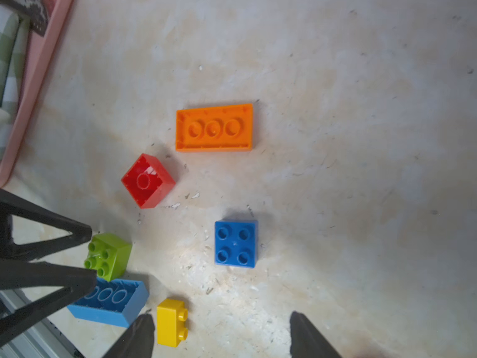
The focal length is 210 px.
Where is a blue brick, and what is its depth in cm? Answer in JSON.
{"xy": [235, 234], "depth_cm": 15.8}
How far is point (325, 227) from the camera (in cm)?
15.5
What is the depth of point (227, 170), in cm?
17.8
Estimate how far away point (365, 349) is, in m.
0.15
